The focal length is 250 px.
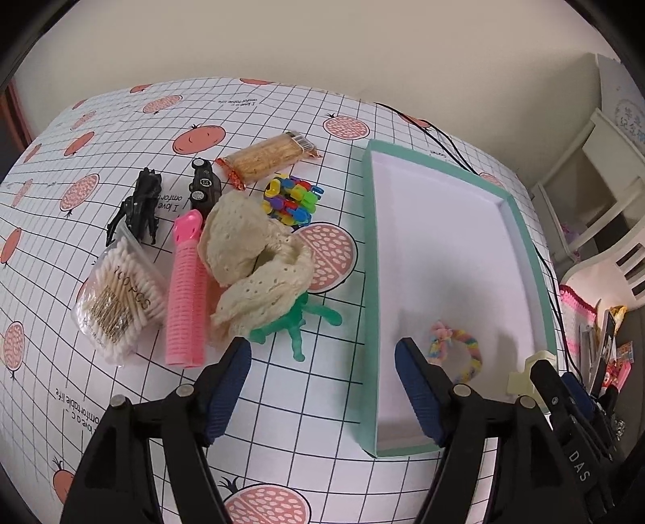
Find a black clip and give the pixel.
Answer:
(139, 206)

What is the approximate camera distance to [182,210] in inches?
7.82

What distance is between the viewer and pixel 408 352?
0.094 meters

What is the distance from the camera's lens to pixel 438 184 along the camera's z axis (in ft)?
0.893

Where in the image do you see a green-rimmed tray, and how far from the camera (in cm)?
(369, 258), 19.4 cm

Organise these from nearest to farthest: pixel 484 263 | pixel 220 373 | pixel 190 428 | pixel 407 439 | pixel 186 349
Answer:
pixel 190 428 < pixel 220 373 < pixel 186 349 < pixel 407 439 < pixel 484 263

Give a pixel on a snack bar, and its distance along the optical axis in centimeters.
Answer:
(268, 157), 21.1 centimeters

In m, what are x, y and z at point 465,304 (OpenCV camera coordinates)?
(0.137, 0.026, 0.205)

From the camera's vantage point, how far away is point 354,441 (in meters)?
0.145

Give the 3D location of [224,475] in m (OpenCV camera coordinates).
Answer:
(-0.066, 0.135, 0.118)

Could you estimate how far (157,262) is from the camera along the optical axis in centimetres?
17.4

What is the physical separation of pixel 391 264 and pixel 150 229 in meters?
0.210

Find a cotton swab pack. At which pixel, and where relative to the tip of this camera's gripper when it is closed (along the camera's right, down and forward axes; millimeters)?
(117, 298), offset (-136, -20, -7)

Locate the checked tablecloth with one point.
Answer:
[101,133]

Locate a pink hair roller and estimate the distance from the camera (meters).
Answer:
(188,290), 0.134 meters

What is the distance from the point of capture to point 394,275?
20.4cm

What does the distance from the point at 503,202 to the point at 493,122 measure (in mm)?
227

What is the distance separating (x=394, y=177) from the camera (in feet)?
0.849

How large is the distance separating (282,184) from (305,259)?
0.070m

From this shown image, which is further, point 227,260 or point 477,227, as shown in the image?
point 477,227

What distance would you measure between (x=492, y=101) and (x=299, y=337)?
1.740 ft

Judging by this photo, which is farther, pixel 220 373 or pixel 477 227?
pixel 477 227

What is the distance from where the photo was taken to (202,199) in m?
0.169
